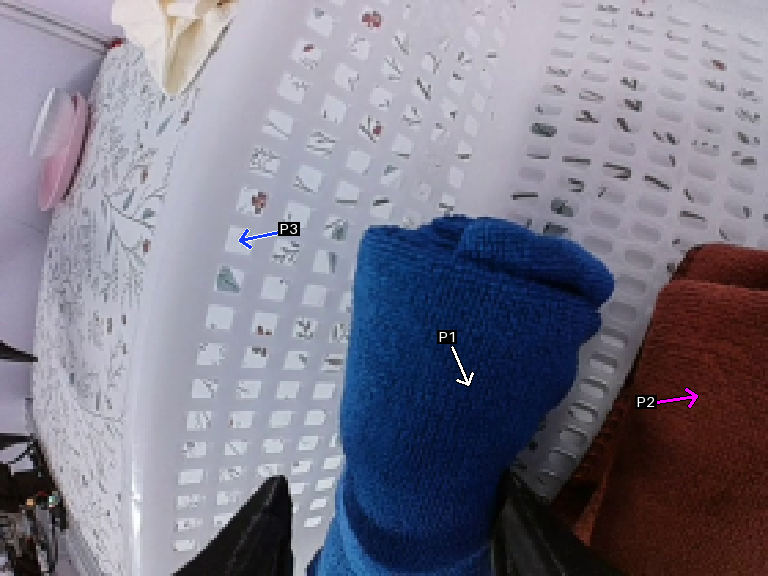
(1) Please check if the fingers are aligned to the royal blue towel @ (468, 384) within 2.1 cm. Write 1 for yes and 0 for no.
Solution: 0
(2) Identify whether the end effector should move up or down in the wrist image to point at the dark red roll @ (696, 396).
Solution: Up.
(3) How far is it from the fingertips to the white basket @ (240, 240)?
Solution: About 7.4 cm.
